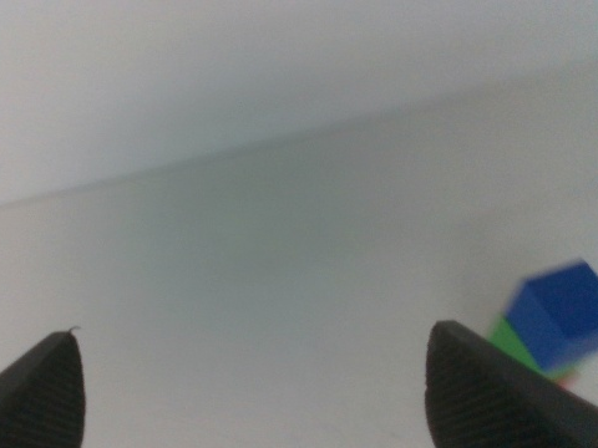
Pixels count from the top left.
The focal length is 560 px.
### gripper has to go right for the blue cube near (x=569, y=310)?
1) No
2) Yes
2

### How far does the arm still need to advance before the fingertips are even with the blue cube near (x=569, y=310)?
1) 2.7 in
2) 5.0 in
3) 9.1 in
3

